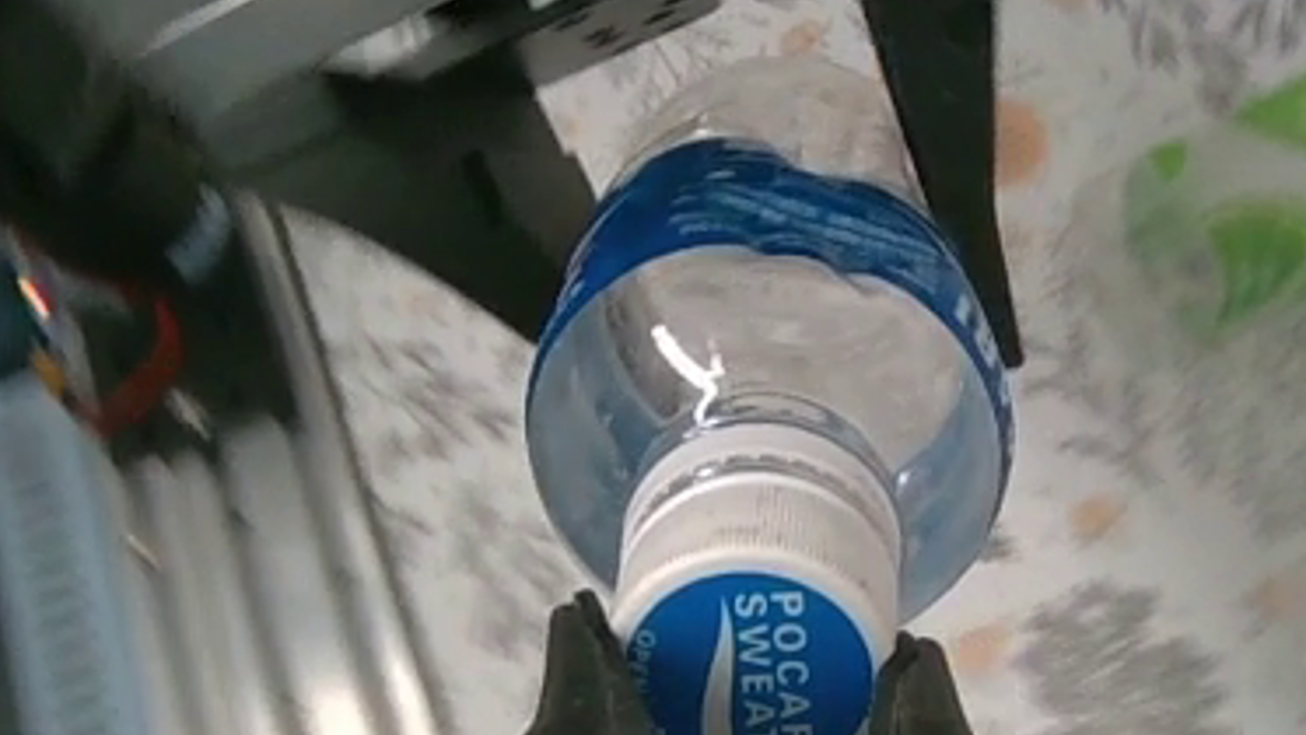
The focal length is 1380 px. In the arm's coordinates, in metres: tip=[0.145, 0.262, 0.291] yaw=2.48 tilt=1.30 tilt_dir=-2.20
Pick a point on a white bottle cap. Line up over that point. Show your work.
White bottle cap: at (758, 610)
Spot straight below the gripper: (782, 651)
Offset right in the picture ≈ 0.000 m
Offset up in the picture ≈ -0.003 m
Picture right, in the arm's axes = (cos(yaw), sin(yaw)) = (cos(2.48), sin(2.48)) = (-0.789, 0.614)
Picture up, in the arm's axes = (-sin(yaw), cos(yaw)) = (-0.614, -0.789)
Move = offset right · picture right + offset up · picture up = 0.000 · (-0.789, 0.614) + (-0.003) · (-0.614, -0.789) = (0.002, 0.002) m
New position = tip + move = (0.145, 0.262) + (0.002, 0.002) = (0.147, 0.264) m
Length of the move = √(0.002² + 0.002²) = 0.003 m
Already lined up (within 0.02 m)? 0.003 < 0.02, so yes
